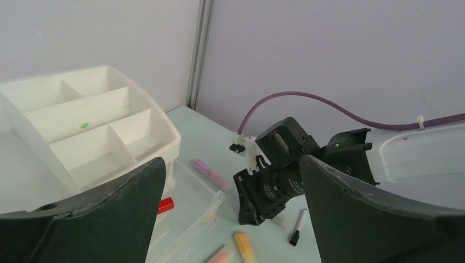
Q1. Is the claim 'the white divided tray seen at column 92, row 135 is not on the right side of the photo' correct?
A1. yes

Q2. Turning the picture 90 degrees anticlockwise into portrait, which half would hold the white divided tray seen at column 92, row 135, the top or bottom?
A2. bottom

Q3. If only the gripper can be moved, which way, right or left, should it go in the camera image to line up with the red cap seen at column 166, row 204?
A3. left

